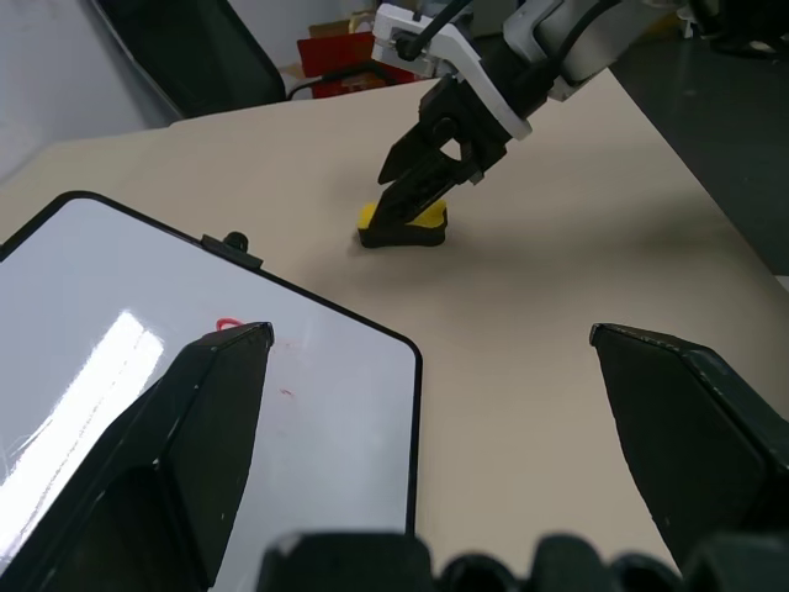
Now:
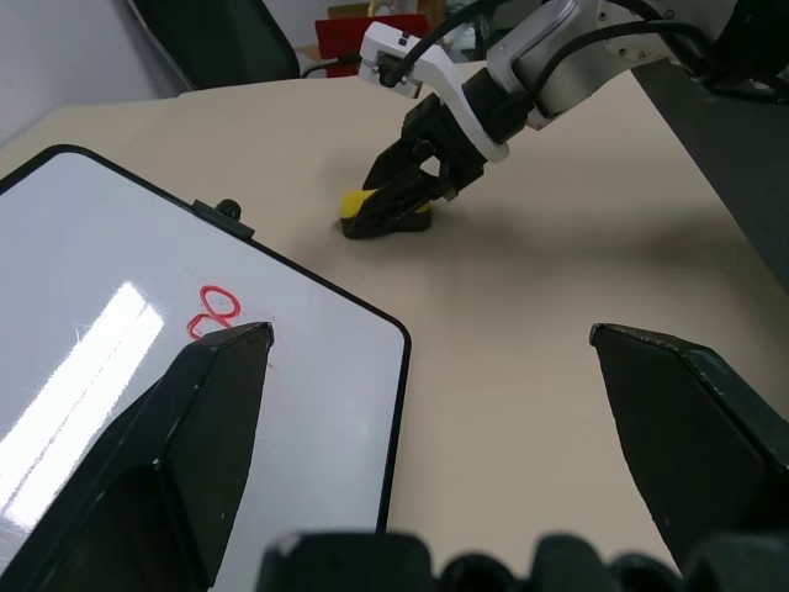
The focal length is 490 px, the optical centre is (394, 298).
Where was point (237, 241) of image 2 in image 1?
[246, 272]
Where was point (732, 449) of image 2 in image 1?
on the gripper
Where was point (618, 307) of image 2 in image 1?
[624, 308]
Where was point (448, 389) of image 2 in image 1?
[462, 402]
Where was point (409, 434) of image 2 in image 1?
[428, 452]
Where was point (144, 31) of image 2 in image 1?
[131, 63]
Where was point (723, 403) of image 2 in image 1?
on the gripper
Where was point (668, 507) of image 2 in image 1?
on the gripper
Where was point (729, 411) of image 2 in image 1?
on the gripper
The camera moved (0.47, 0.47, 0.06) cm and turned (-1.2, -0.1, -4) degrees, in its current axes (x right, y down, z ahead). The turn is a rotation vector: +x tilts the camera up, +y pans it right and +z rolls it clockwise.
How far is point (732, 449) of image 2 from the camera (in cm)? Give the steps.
Same point in image 1: it moves with the camera, so can't triangulate
Estimated depth ≈ 6.3 cm
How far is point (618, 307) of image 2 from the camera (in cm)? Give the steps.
Same point in image 1: (624, 308)
Lens distortion: small
With the camera's turn undone = (624, 308) rotated by (1.2, 0.1, 4) degrees = (624, 314)
Shift in y = 314 − 307 = 7 px, too small to triangulate
Estimated depth ≈ 31.3 cm
